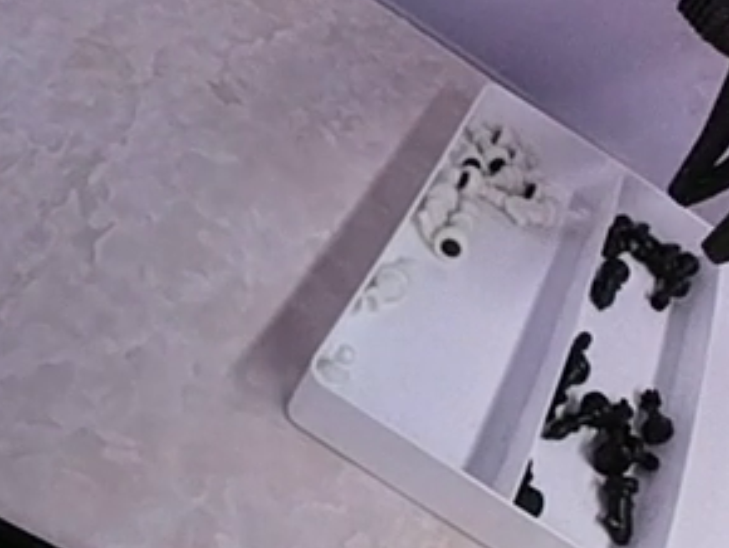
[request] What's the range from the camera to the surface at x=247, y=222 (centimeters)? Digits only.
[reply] 44.3
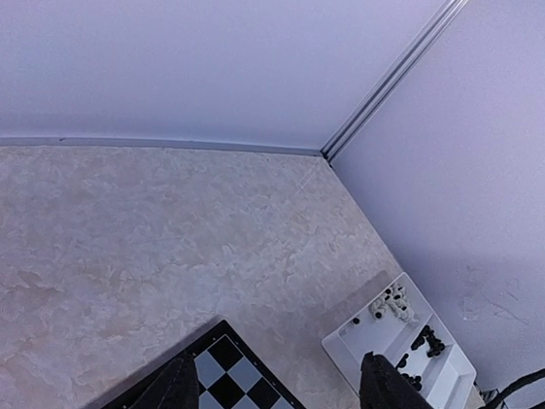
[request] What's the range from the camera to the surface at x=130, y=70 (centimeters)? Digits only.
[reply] 42.9
